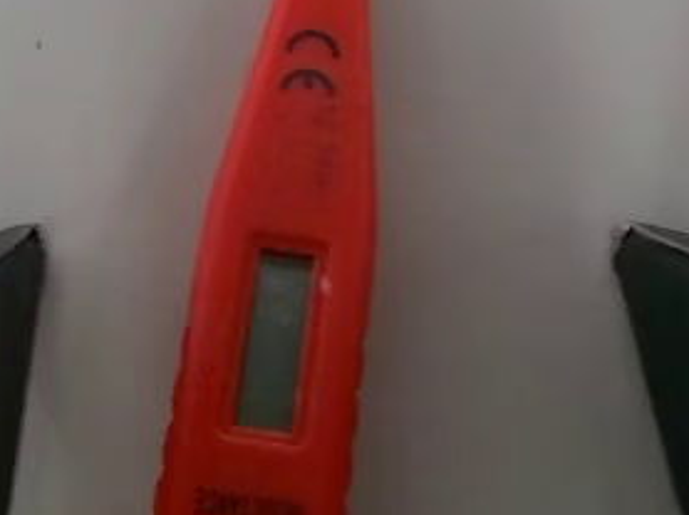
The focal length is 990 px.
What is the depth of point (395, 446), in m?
0.10
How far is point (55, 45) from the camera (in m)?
0.11
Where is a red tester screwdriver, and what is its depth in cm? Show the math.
Pixel: (291, 333)
Edges: (200, 248), (371, 277)
Size in pixels = √((371 − 200)² + (277 − 248)²) = 173 px
True size ≈ 1.6 cm
Distance = focal length × true size ÷ size in pixels = 990 × 1.6 ÷ 173 = 9.2 cm
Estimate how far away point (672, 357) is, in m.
0.09
